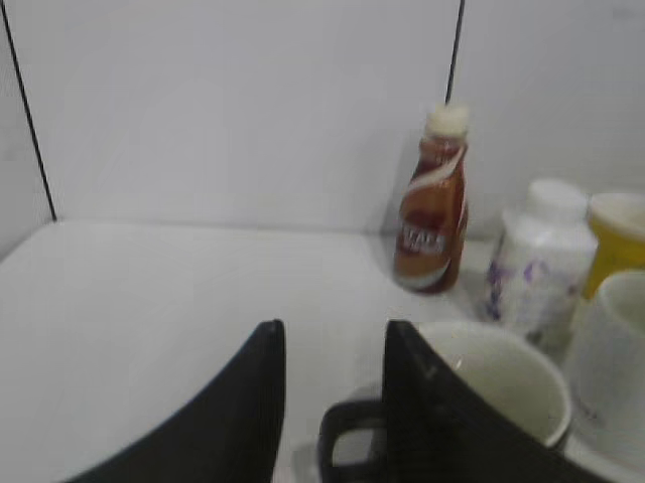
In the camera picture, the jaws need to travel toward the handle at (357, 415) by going down.
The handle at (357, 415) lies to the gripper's right.
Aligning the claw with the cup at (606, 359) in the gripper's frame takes 15 cm to the right and 9 cm down.
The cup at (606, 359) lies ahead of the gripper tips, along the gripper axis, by 14 cm.
